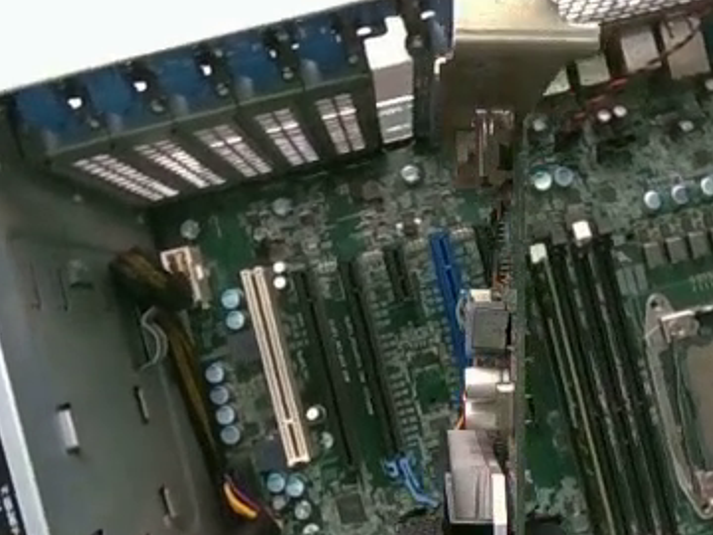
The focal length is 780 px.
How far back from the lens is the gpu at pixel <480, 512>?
approx. 141 mm
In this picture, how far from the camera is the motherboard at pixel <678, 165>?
approx. 339 mm
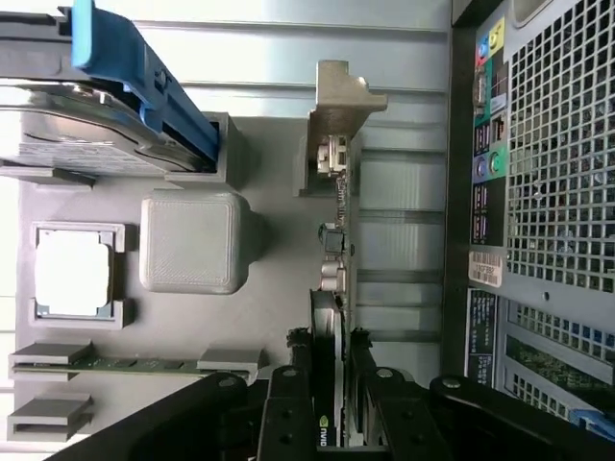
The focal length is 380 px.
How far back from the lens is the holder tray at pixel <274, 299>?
approx. 243 mm
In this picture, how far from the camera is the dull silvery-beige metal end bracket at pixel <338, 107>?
approx. 125 mm
